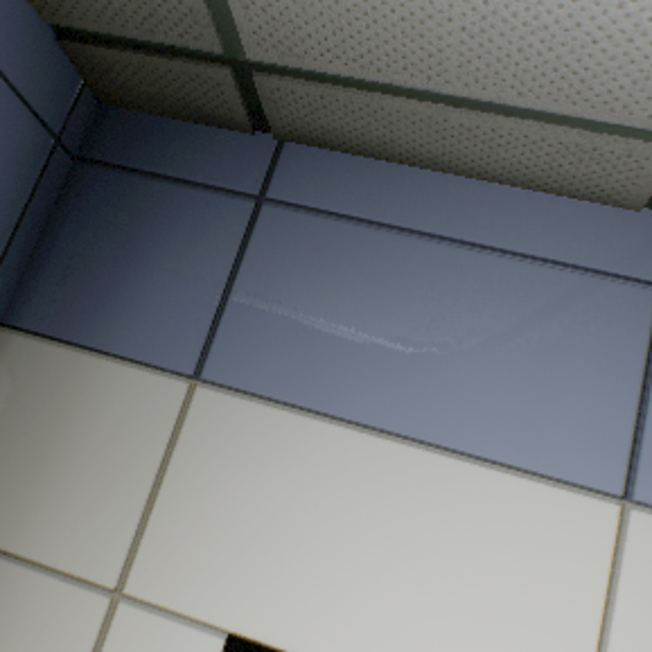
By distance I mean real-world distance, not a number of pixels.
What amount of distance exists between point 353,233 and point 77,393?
78cm

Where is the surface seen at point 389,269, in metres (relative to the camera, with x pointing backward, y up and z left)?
(-1.77, 0.14, -0.16)

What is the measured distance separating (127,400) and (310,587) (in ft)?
2.01

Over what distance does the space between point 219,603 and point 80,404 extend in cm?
58

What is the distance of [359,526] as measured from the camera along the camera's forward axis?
1591 mm

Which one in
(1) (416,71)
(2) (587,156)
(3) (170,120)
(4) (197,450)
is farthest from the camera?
(3) (170,120)

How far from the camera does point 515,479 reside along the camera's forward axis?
1581mm

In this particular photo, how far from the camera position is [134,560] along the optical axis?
163 cm

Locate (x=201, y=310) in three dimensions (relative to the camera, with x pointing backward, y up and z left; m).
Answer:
(-1.79, 0.04, 0.31)

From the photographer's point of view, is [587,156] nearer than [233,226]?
Yes

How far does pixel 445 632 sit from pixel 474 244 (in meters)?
0.87

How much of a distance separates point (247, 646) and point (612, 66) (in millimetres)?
1342

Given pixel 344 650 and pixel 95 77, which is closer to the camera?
pixel 344 650

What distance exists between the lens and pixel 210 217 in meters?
1.87

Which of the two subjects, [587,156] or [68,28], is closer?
[587,156]

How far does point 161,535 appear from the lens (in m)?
1.64

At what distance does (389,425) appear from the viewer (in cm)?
165

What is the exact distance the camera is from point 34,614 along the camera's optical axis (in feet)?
5.31

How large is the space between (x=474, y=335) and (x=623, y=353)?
1.09 feet

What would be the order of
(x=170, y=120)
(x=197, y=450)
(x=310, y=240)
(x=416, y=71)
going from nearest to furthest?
(x=416, y=71), (x=197, y=450), (x=310, y=240), (x=170, y=120)

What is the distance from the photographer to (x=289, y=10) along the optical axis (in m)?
1.41

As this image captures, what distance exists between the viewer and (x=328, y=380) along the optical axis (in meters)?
1.70

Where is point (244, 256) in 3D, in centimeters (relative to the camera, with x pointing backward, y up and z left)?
(-183, 18, 21)
